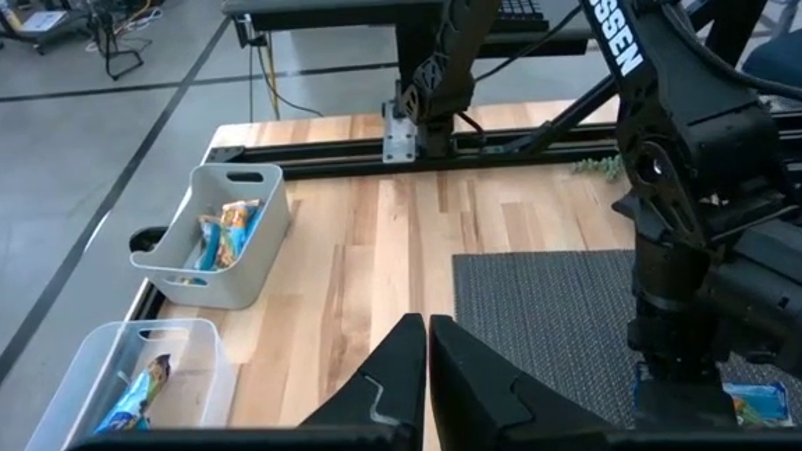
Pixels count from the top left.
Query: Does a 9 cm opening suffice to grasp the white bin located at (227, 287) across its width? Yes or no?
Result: no
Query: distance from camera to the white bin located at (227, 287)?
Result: 52.2 cm
